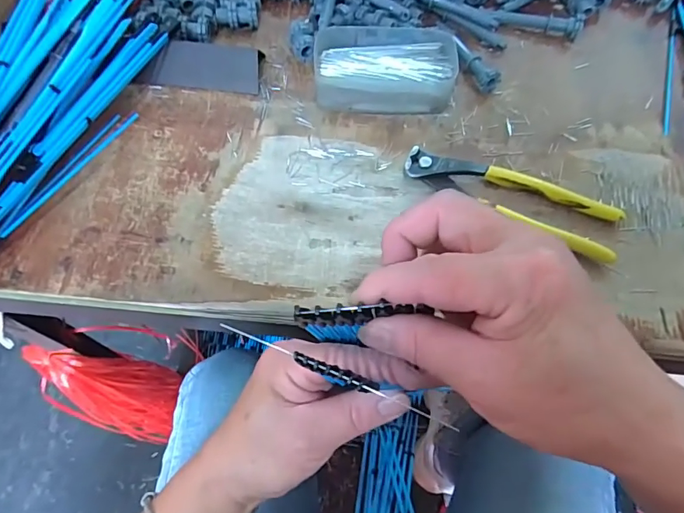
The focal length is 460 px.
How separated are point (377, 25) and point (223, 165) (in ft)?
0.637

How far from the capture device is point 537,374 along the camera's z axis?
150 millimetres

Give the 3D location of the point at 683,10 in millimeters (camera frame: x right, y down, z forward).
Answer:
(350, -252, 472)

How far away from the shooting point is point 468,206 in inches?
7.05

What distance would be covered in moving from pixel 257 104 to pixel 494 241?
293mm

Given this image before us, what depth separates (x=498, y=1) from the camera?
1.551ft

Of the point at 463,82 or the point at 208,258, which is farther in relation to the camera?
the point at 463,82

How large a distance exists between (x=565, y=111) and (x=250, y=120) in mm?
277

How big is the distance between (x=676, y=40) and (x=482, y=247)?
44.6cm

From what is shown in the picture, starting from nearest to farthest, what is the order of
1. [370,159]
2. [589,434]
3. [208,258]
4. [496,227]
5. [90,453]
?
[589,434]
[496,227]
[208,258]
[370,159]
[90,453]

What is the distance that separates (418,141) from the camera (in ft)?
1.268

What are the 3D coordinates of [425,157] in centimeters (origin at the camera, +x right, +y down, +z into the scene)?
(6.6, -7.8, 36.2)

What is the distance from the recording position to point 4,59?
320 mm

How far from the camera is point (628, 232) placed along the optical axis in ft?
1.167

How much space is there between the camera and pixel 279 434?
8.73 inches

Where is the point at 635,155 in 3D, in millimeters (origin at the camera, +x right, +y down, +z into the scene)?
(248, -85, 388)

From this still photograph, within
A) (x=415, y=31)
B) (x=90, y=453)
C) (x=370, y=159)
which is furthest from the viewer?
(x=90, y=453)

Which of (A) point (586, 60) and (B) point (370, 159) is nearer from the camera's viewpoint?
(B) point (370, 159)

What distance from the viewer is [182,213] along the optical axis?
351 millimetres

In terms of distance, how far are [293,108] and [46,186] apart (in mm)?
203

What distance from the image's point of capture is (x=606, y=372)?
0.483 ft

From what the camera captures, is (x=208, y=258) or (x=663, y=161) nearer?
(x=208, y=258)

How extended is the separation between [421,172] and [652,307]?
0.624ft
